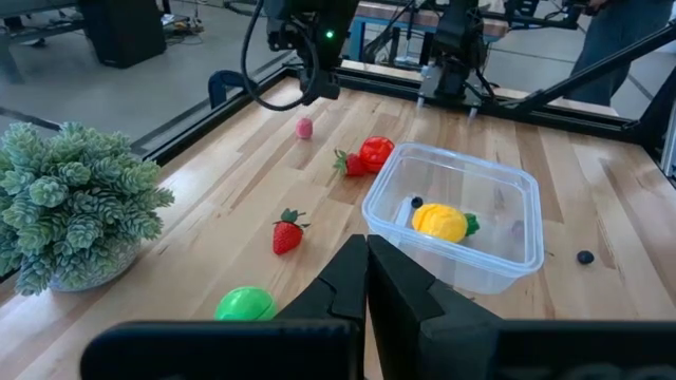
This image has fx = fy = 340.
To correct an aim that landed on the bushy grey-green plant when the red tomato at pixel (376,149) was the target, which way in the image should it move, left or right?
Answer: Right.
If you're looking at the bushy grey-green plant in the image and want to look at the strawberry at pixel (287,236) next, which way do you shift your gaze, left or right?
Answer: Right.
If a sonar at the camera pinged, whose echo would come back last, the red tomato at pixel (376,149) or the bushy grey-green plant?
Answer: The red tomato.
